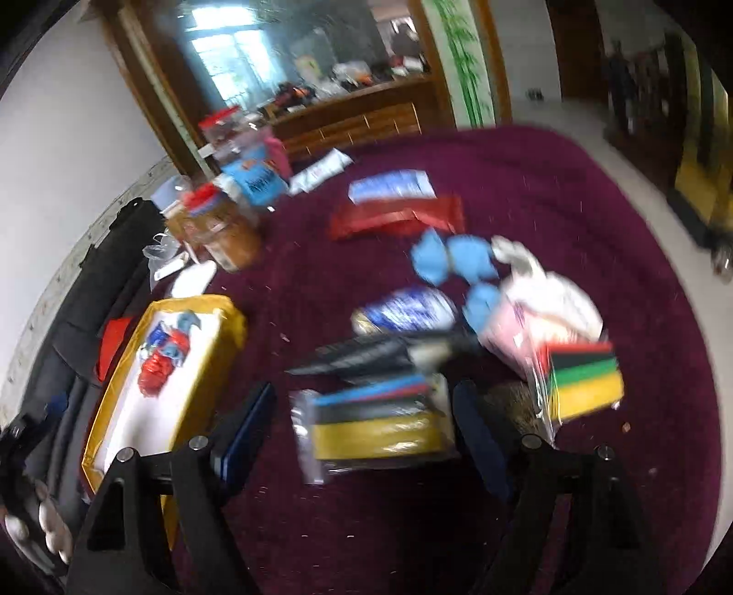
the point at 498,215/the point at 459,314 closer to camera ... point at 459,314
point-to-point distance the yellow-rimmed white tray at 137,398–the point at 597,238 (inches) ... 25.3
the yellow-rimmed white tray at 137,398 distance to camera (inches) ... 11.7
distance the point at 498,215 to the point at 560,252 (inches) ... 3.8
